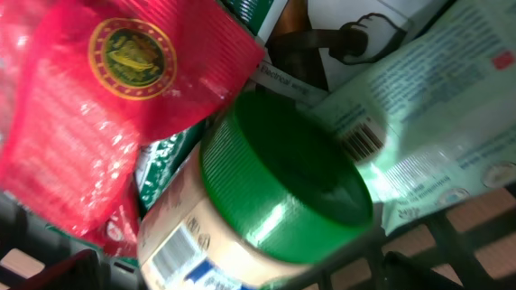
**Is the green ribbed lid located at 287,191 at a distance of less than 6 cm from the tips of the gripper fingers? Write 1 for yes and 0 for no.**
1

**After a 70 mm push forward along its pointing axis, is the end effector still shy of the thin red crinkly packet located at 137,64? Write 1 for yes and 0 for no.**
0

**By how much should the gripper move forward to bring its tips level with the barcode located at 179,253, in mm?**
10 mm

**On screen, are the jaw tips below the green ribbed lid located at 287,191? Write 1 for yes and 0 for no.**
1

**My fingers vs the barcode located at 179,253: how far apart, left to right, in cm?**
Left: 2.0 cm

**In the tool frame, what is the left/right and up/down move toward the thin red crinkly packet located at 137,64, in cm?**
Left: 3.4 cm and up: 5.8 cm

